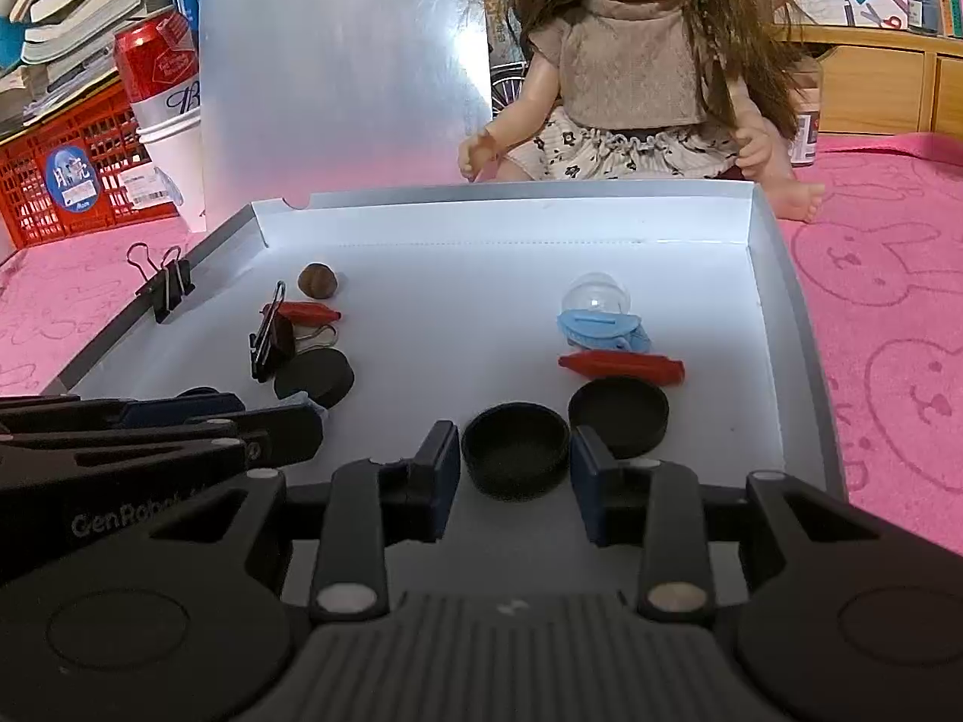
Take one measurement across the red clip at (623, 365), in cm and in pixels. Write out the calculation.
Real size ≈ 4.6 cm
Opposite edges: (559, 359), (684, 372)
Size in pixels = √((684 − 559)² + (372 − 359)²) = 126 px
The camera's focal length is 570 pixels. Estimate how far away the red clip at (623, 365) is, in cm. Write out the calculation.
Distance from the camera = focal length × real size / size in pixels = 570 × 4.6 / 126 = 20.8 cm
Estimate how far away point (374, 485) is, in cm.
8.4
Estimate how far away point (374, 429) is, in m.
0.199
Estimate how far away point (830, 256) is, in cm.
25.2
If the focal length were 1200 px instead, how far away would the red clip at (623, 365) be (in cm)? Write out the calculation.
Distance from the camera = focal length × real size / size in pixels = 1200 × 4.6 / 126 = 43.8 cm
